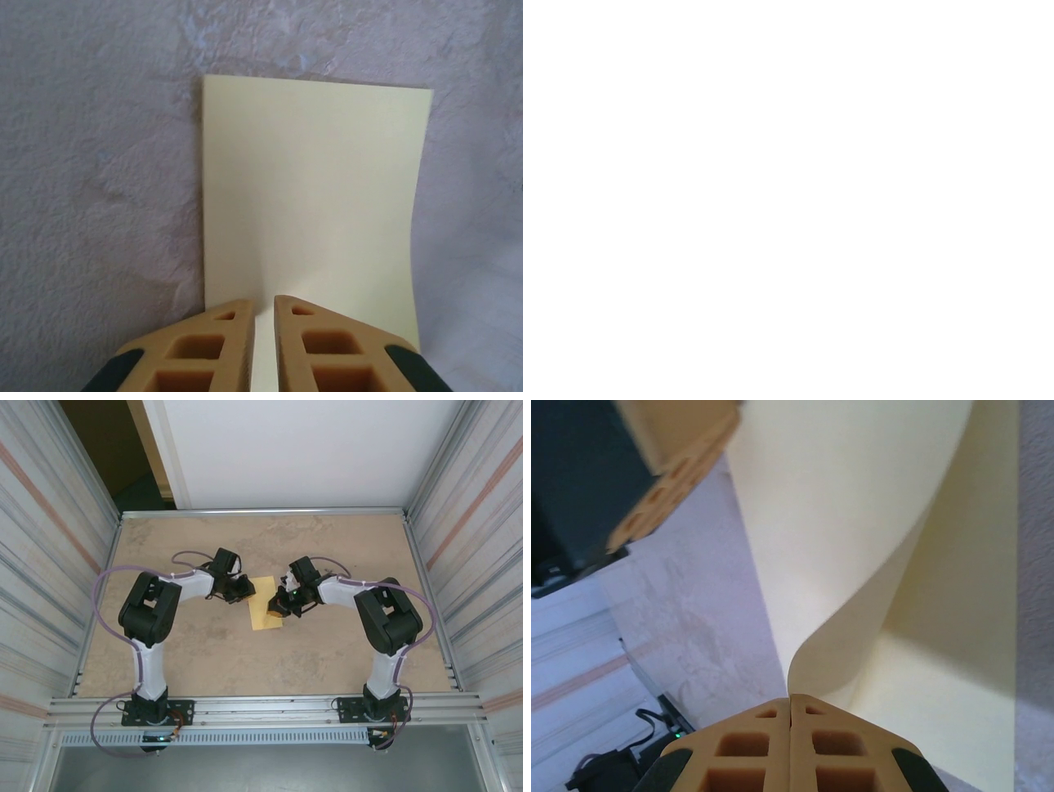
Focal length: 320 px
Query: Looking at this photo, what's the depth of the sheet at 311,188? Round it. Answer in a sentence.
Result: The distance from the camera to the sheet at 311,188 is 4 inches.
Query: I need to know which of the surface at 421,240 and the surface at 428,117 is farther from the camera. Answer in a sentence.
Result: Out of the surface at 421,240 and the surface at 428,117, the one further from the camera is the surface at 421,240.
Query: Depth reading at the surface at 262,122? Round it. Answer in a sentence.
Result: Along the camera's viewing axis, the surface at 262,122 is 3 inches out.
